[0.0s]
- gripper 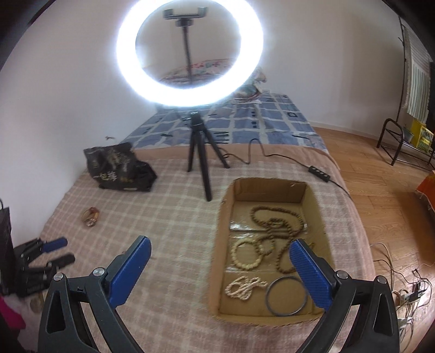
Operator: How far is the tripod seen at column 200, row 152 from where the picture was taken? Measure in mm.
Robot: 365mm
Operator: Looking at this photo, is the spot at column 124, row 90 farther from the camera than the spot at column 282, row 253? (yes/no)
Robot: yes
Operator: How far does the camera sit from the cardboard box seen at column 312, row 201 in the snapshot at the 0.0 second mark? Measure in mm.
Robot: 285mm
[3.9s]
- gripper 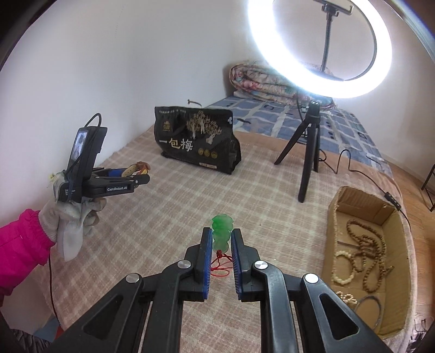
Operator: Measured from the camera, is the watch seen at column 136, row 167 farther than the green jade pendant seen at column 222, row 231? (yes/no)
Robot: yes
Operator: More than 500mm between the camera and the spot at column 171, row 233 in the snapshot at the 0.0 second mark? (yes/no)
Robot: no
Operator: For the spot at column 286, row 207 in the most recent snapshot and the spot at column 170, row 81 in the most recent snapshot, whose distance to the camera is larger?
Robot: the spot at column 170, row 81 in the most recent snapshot
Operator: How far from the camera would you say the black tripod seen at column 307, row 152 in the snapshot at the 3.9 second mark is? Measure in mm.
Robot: 295mm
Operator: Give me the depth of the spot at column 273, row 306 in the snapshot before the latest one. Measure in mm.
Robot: 202mm
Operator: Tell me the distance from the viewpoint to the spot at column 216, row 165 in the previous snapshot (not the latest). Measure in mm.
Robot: 492mm
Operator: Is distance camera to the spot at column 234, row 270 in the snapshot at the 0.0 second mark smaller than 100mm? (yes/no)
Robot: no
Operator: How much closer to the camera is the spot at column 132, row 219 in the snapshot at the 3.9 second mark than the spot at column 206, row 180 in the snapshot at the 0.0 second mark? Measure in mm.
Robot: 88mm
